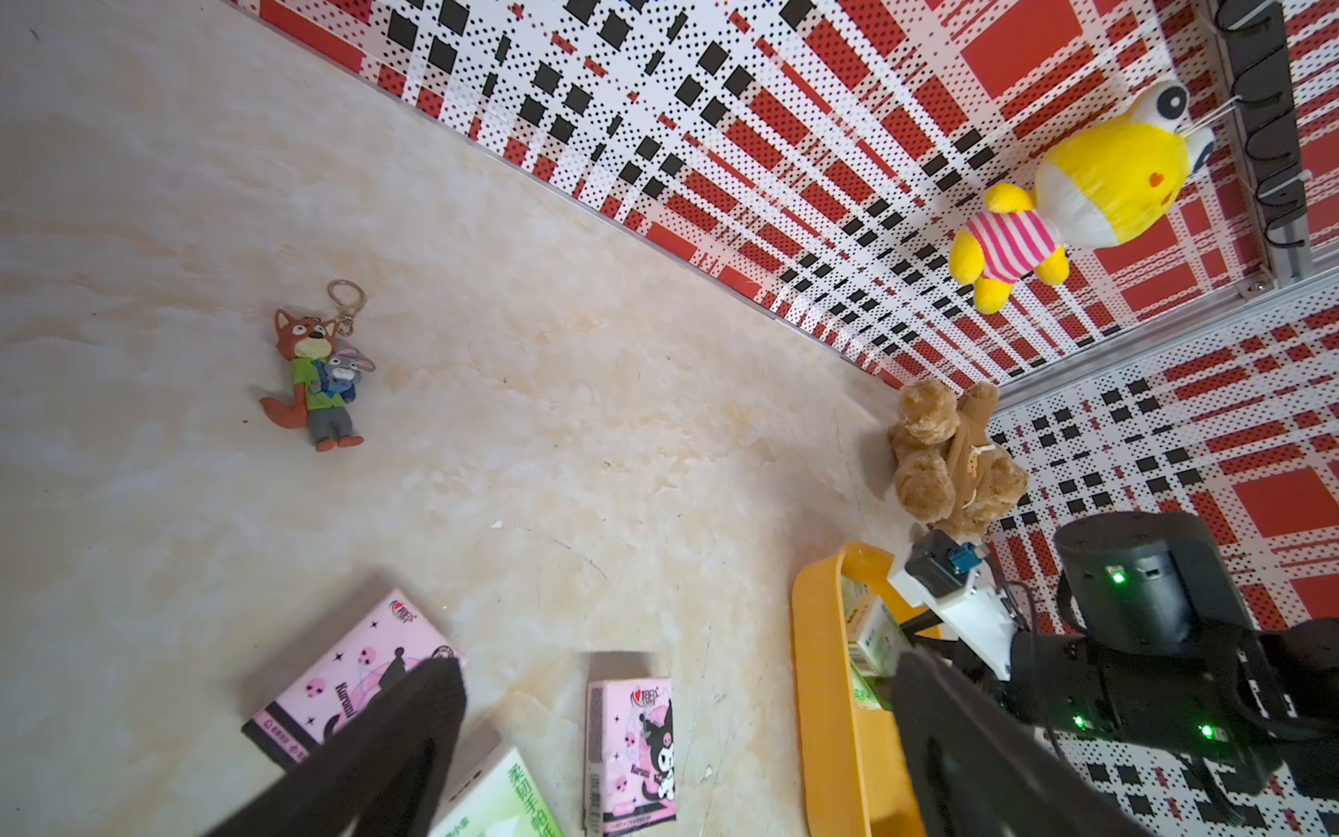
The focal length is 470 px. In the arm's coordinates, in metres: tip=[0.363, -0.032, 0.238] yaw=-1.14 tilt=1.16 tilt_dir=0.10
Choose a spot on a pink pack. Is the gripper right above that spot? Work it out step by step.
Pink pack: at (630, 710)
Going straight down, the gripper lands at: (416, 717)
Error right in the picture ≈ 0.118 m
Error up in the picture ≈ 0.006 m
Picture right, in the arm's axes = (cos(yaw), sin(yaw)) = (cos(-1.14), sin(-1.14)) = (0.418, -0.909)
Picture up, in the arm's axes = (-sin(yaw), cos(yaw)) = (0.909, 0.418)
Move = error right · picture right + error up · picture up = 0.118 · (0.418, -0.909) + 0.006 · (0.909, 0.418) = (0.055, -0.105) m
Target = tip + move = (0.363, -0.032) + (0.055, -0.105) = (0.418, -0.137) m
Length of the move = √(0.055² + (-0.105)²) = 0.119 m
Lined up (within 0.02 m)? 0.119 ≥ 0.02, so no
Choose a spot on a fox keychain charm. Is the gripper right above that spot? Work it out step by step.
Fox keychain charm: at (328, 370)
Going straight down, the gripper lands at: (416, 717)
Error right in the picture ≈ -0.097 m
Error up in the picture ≈ 0.156 m
Picture right, in the arm's axes = (cos(yaw), sin(yaw)) = (cos(-1.14), sin(-1.14)) = (0.418, -0.909)
Picture up, in the arm's axes = (-sin(yaw), cos(yaw)) = (0.909, 0.418)
Move = error right · picture right + error up · picture up = -0.097 · (0.418, -0.909) + 0.156 · (0.909, 0.418) = (0.101, 0.153) m
Target = tip + move = (0.363, -0.032) + (0.101, 0.153) = (0.464, 0.121) m
Length of the move = √(0.101² + 0.153²) = 0.183 m
Lined up (within 0.02 m)? 0.183 ≥ 0.02, so no
